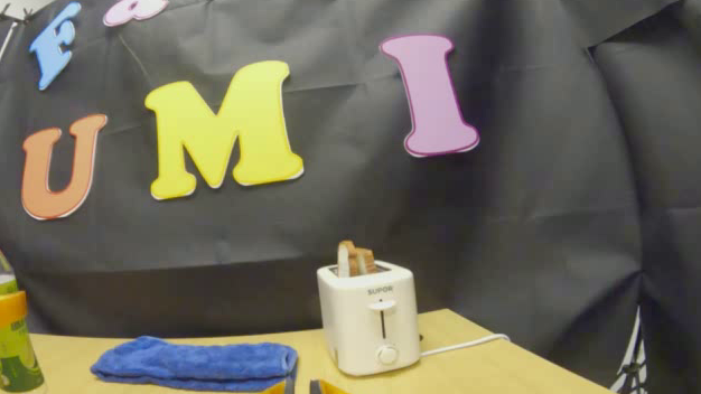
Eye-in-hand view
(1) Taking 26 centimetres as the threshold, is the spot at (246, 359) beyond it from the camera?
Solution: Yes.
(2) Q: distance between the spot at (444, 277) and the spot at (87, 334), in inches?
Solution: 33.1 inches.
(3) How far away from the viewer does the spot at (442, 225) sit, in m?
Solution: 0.694 metres.
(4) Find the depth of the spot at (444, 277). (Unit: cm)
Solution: 69.9 centimetres.
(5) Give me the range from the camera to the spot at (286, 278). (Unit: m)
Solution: 0.680 metres.
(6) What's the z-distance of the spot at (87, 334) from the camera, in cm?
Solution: 63.1 centimetres.
